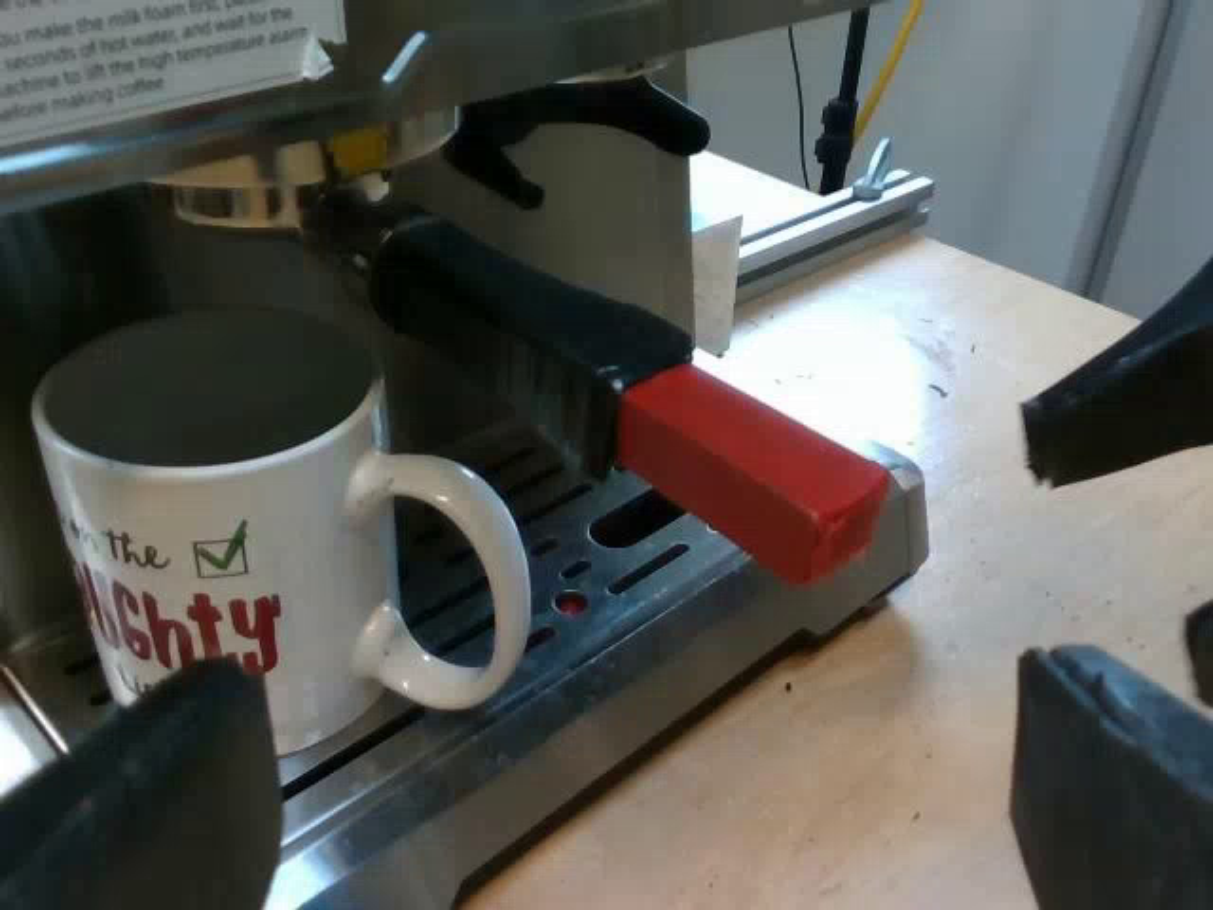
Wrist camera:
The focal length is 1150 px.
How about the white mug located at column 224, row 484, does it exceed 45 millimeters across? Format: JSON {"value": true}
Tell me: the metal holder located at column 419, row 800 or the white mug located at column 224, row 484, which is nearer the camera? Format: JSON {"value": "white mug"}
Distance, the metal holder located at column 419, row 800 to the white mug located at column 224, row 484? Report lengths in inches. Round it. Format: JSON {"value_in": 4}
